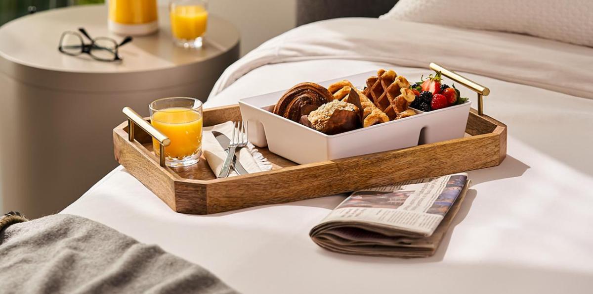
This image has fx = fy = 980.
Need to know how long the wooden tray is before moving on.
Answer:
Approx. 1.6ft.
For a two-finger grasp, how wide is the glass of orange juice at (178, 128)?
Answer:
Approx. 0.2ft.
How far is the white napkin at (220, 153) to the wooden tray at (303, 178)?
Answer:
Approx. 0.5ft.
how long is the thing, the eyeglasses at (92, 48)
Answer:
Approx. 0.5ft.
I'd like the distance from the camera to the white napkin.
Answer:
Approx. 4.3ft.
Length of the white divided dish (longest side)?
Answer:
Approx. 0.9ft.
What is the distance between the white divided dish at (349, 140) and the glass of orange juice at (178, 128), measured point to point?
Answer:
Approx. 0.7ft.
